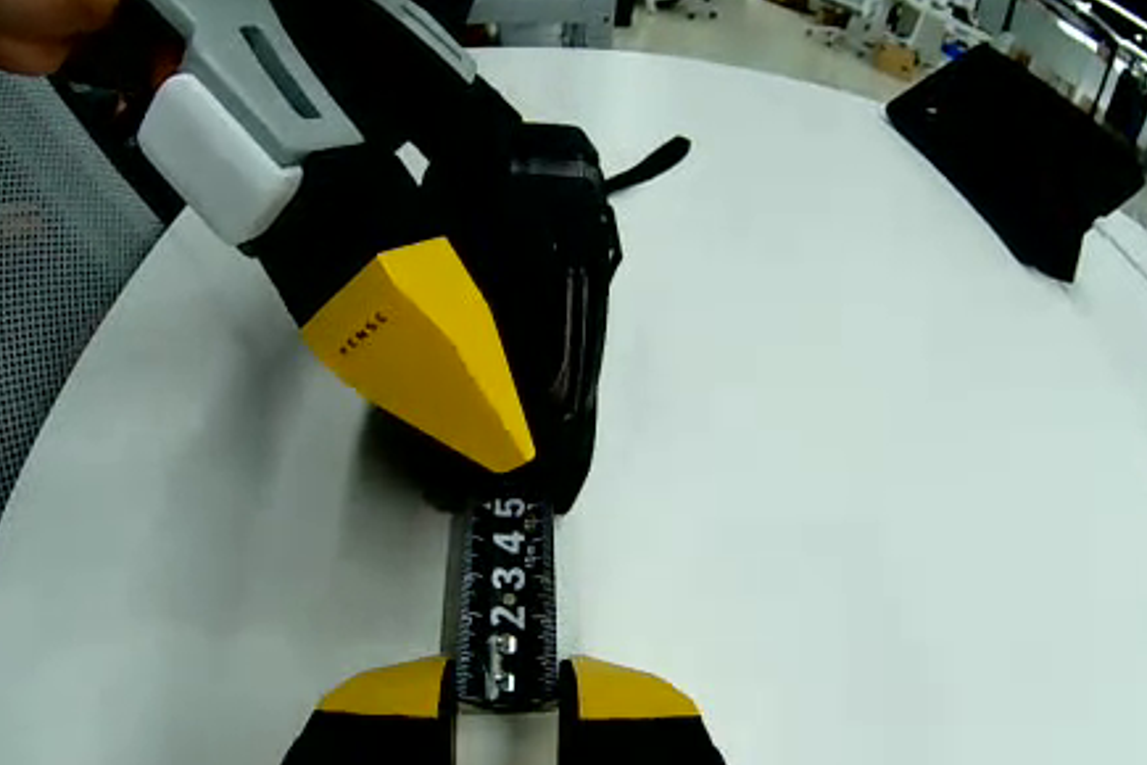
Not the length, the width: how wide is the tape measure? To grasp the tape measure, the gripper must open about 2.2cm.
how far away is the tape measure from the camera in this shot Measured from the camera, the tape measure is 12.6cm away.
